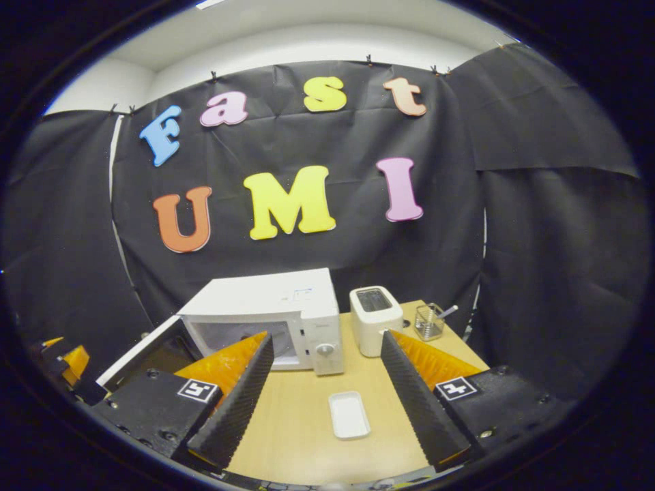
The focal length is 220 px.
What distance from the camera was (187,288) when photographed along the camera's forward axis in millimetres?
861

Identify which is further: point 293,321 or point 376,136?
point 376,136

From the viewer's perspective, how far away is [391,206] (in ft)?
2.842

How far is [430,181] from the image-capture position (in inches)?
33.73

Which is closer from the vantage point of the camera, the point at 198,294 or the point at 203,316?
the point at 203,316

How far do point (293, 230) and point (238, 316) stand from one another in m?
0.517

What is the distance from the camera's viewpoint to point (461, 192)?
0.865m

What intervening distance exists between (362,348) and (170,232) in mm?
943

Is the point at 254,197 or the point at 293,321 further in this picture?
the point at 254,197

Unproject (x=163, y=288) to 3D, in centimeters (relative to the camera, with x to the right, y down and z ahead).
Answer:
(-81.7, 23.7, 84.7)

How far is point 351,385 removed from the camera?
1.448 feet

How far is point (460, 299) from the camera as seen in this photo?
0.977 meters

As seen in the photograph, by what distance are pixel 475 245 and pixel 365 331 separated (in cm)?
78.6

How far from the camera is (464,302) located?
985 mm

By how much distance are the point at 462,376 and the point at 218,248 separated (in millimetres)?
950

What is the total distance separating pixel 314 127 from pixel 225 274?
82.0cm

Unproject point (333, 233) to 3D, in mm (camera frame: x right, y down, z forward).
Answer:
(24, -55, 888)

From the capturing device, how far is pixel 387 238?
0.883 metres

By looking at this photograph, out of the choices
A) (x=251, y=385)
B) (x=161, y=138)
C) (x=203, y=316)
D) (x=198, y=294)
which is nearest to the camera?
(x=251, y=385)

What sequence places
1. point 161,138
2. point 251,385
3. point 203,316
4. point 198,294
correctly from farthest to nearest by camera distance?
point 161,138 > point 198,294 > point 203,316 > point 251,385

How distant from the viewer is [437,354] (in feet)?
0.314

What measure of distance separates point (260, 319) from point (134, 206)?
0.968m

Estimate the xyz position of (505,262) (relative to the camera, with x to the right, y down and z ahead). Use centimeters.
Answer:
(84.1, 8.1, 77.4)
